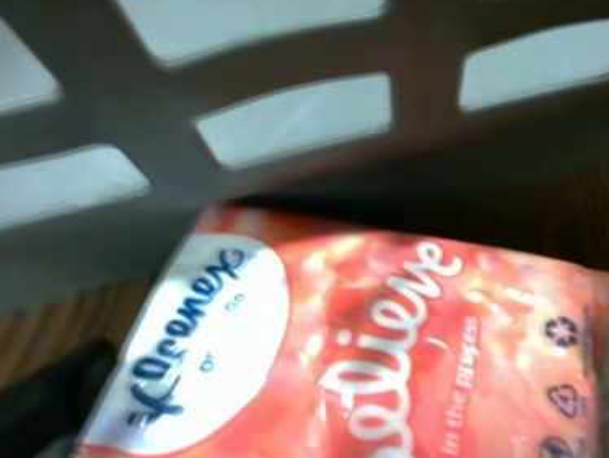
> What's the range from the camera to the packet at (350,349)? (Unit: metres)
0.081
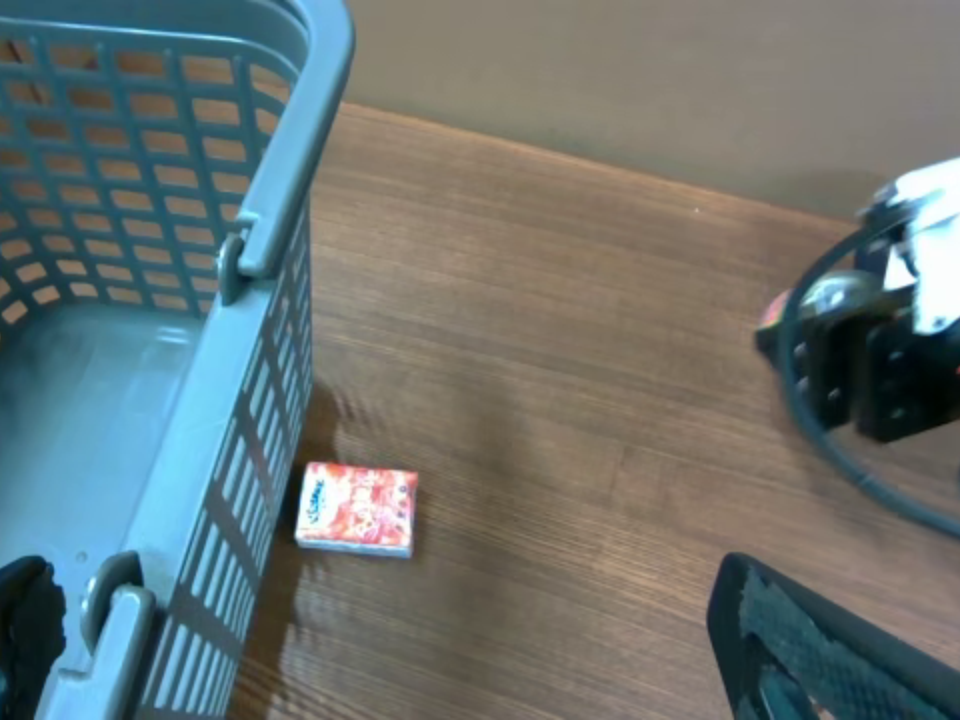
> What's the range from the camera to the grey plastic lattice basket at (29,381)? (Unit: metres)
0.457
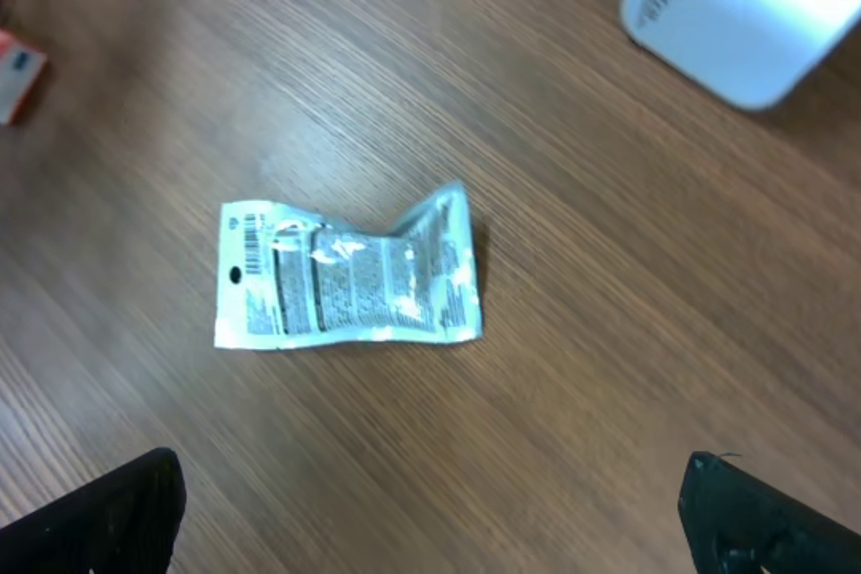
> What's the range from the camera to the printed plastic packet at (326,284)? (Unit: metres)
0.258
